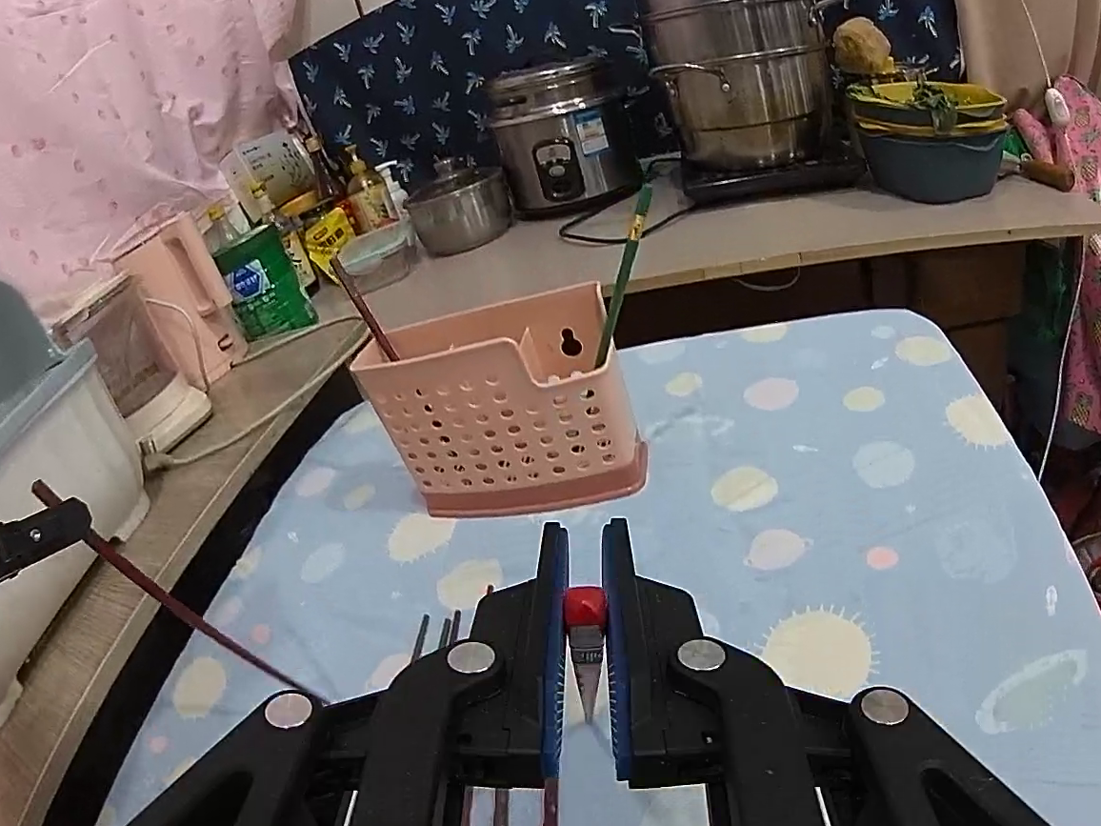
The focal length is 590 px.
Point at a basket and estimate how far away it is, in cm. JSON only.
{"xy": [490, 420], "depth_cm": 40.7}
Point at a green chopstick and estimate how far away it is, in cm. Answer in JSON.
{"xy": [629, 252], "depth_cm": 38.7}
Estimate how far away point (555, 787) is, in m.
0.26
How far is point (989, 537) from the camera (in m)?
0.30
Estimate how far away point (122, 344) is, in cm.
62.8
